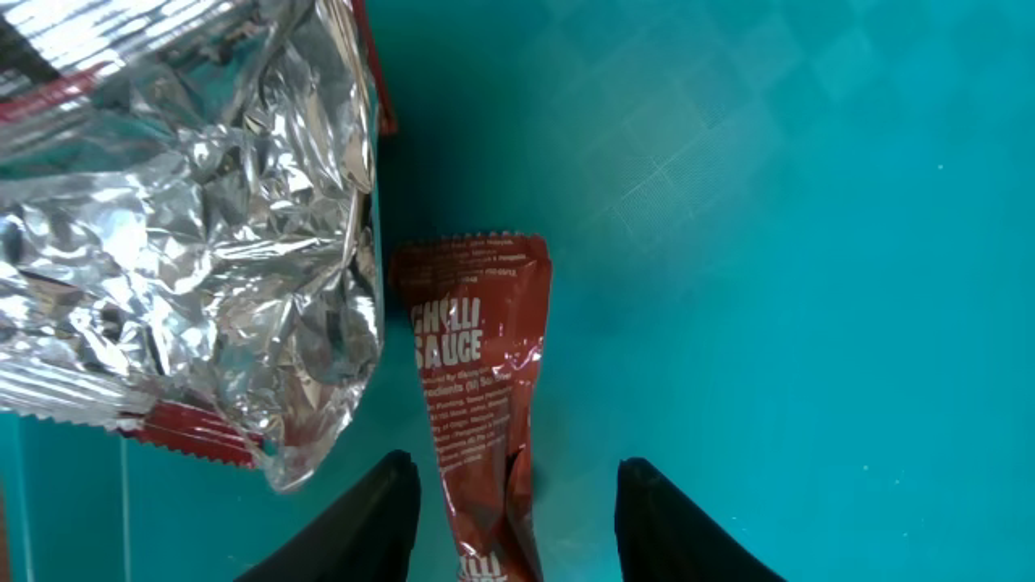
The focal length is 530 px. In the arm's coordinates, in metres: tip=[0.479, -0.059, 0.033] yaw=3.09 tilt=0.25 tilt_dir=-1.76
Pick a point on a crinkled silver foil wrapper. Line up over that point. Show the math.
Crinkled silver foil wrapper: pixel (191, 280)
Going straight down, the gripper lands at: (513, 451)
Offset right in the picture ≈ -0.050 m
Offset up in the picture ≈ 0.037 m
Picture right, in the arm's axes = (cos(yaw), sin(yaw)) = (cos(3.09), sin(3.09)) = (-0.999, 0.052)
Picture up, in the arm's axes = (-sin(yaw), cos(yaw)) = (-0.052, -0.999)
Move = offset right × picture right + offset up × picture up = -0.050 × (-0.999, 0.052) + 0.037 × (-0.052, -0.999) = (0.048, -0.040) m
Goal = tip + move = (0.479, -0.059) + (0.048, -0.040) = (0.527, -0.099) m
Distance to move = √(0.048² + (-0.040)²) = 0.062 m
Lined up to begin with (within 0.02 m)? 0.062 ≥ 0.02, so no
